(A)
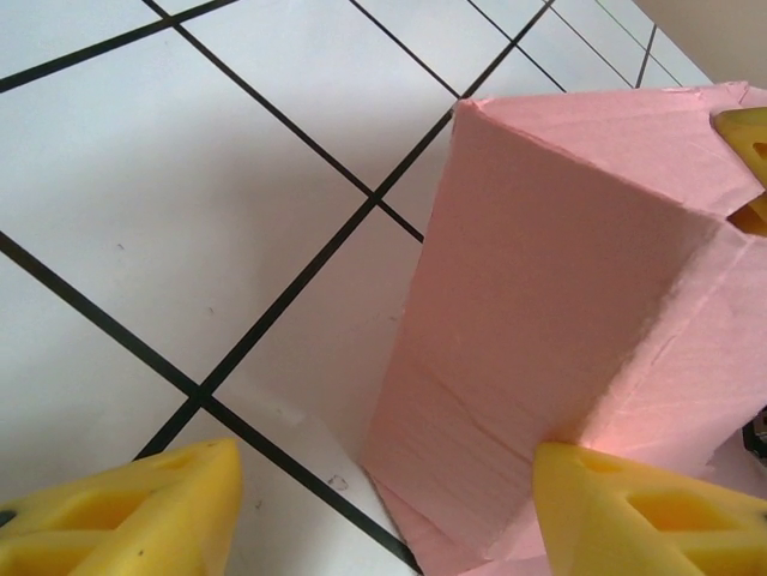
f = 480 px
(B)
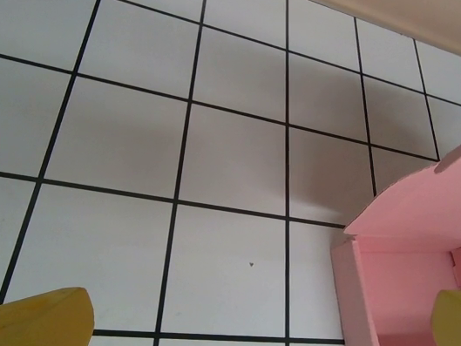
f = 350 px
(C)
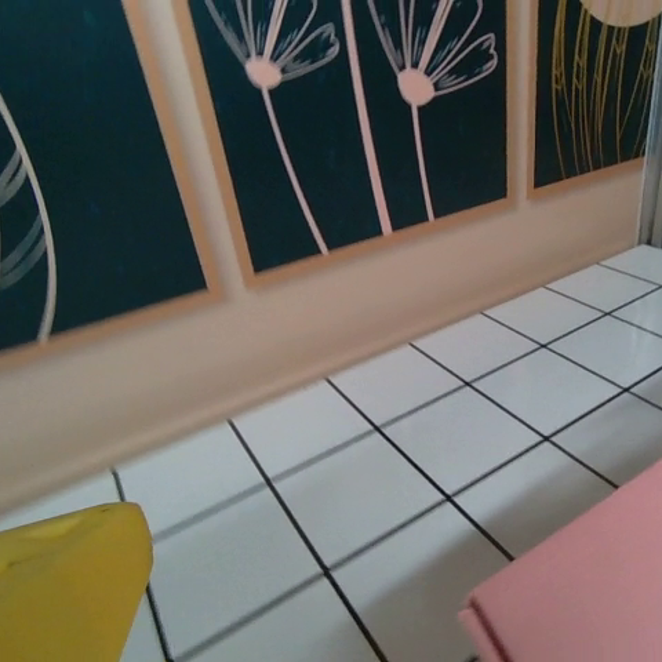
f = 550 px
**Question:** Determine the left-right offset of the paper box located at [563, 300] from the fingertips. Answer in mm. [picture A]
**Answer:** Looks like 28 mm right.

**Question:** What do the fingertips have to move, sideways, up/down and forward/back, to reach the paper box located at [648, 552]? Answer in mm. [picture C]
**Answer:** Should be 90 mm right, 97 mm down and 82 mm forward.

